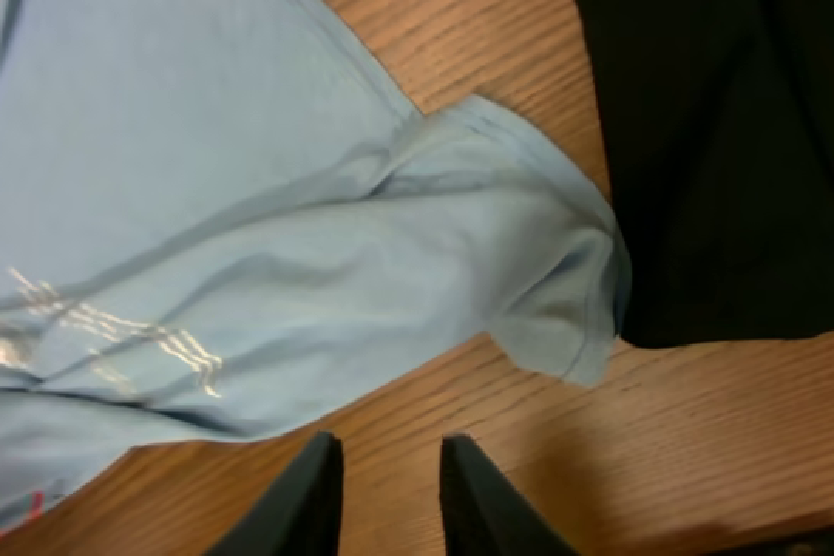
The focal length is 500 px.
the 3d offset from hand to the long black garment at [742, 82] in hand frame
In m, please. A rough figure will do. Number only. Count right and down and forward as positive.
(0.15, -0.06, 0.15)
